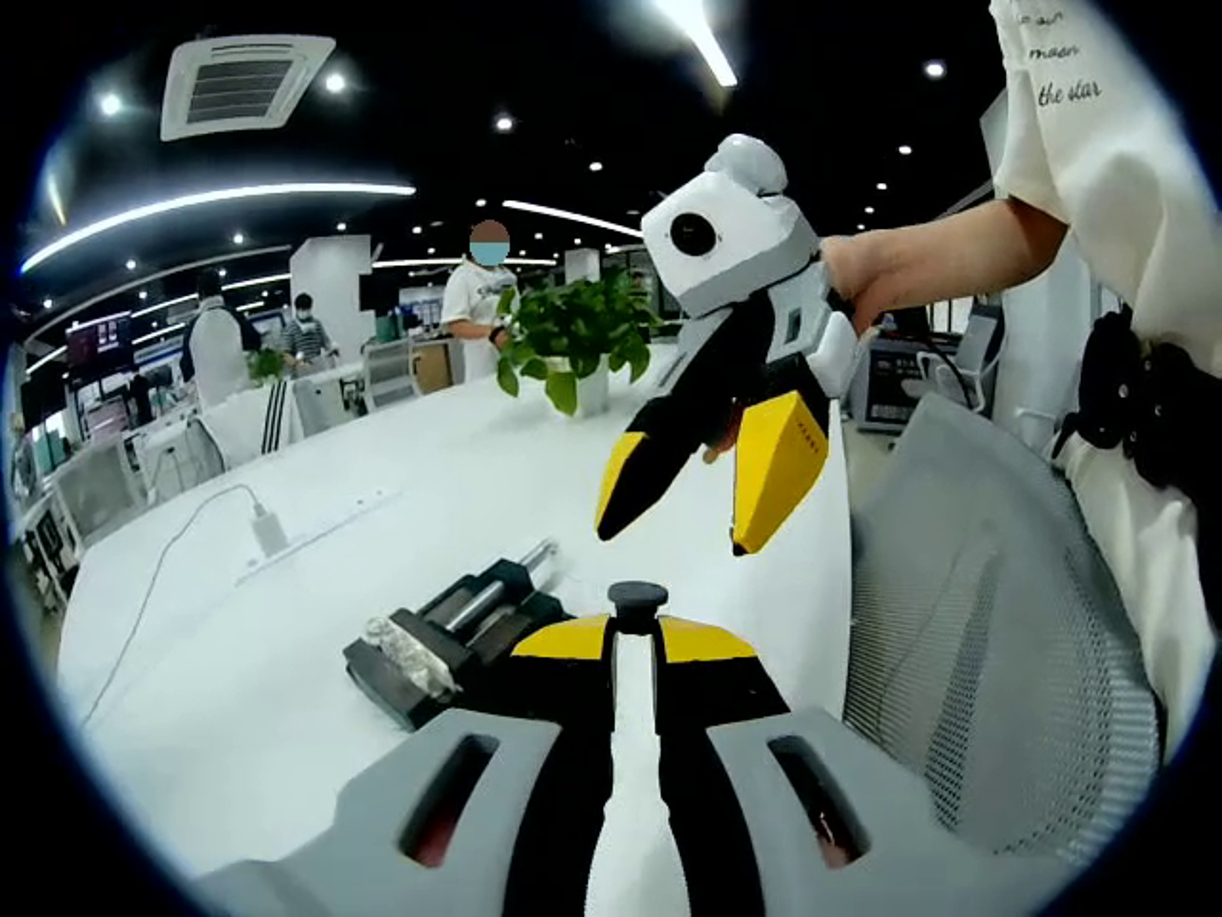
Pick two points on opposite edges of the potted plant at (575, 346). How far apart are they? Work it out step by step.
Physical span ≈ 29.4 cm
Endpoints: (500, 362), (646, 332)
Span in pixels = √((646 − 500)² + (362 − 332)²) = 149 px
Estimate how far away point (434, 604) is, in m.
0.295
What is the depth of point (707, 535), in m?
0.395
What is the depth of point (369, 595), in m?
0.309
